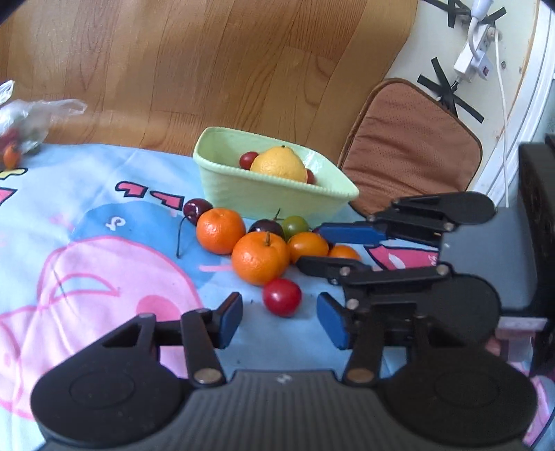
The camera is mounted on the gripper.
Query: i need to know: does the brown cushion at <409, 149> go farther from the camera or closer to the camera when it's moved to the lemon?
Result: closer
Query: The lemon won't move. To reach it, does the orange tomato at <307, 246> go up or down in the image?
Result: up
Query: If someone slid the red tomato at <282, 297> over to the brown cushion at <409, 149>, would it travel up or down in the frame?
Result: up
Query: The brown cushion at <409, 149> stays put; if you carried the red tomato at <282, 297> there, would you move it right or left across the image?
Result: right
